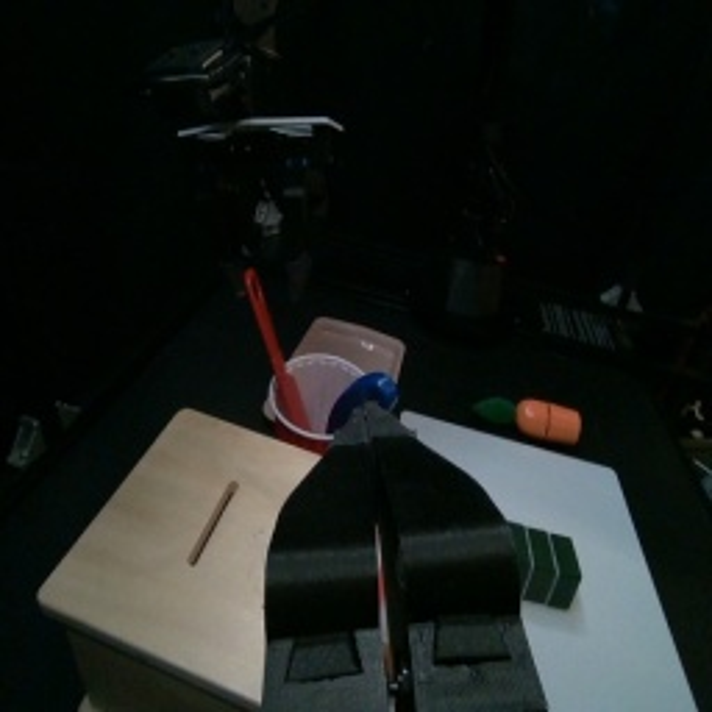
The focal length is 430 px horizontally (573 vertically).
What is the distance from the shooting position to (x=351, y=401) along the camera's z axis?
0.347m

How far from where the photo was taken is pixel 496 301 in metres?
0.727
